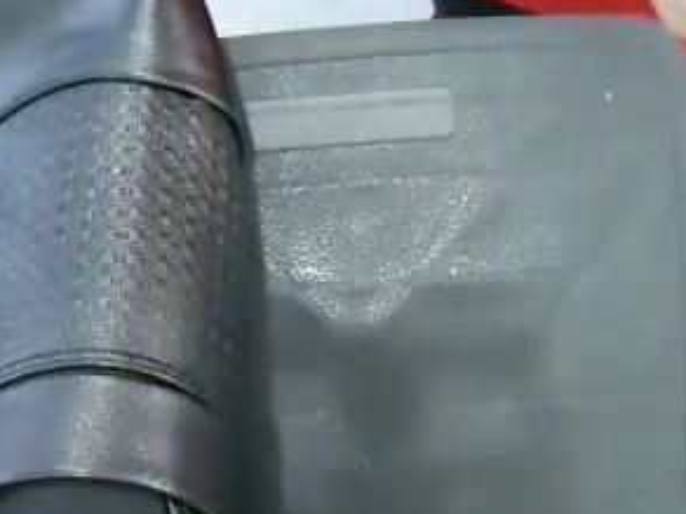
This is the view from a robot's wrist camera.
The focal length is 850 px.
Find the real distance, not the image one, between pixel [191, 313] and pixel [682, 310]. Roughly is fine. ~15 cm
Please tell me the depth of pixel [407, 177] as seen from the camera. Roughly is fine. ~24 cm
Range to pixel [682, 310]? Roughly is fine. ~24 cm
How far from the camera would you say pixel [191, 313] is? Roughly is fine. ~17 cm
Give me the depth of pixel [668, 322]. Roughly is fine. ~24 cm
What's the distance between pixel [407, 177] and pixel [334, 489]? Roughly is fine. ~9 cm
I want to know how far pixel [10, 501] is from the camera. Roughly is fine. ~14 cm
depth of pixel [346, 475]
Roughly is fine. ~24 cm
